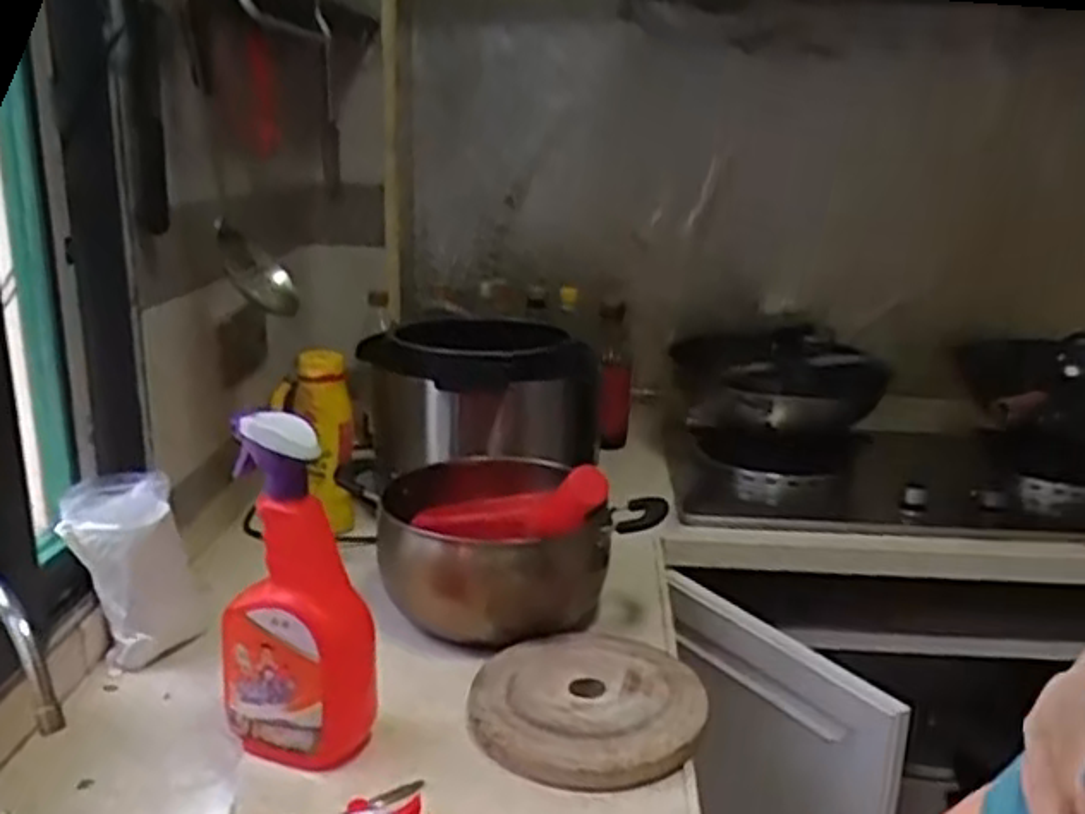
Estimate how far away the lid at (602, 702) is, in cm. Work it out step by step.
Opposite edges: (466, 711), (708, 711)
True span ≈ 21.9 cm
Span in the image = 708 − 466 = 242 px
Focal length ≈ 970 px
Depth = focal length × true span / span in the image = 970 × 21.9 / 242 = 87.8 cm
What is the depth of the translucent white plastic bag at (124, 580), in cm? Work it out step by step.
Opposite edges: (103, 475), (156, 659)
True span ≈ 18.7 cm
Span in the image = √((156 − 103)² + (659 − 475)²) = 191 px
Depth = focal length × true span / span in the image = 970 × 18.7 / 191 = 95.0 cm
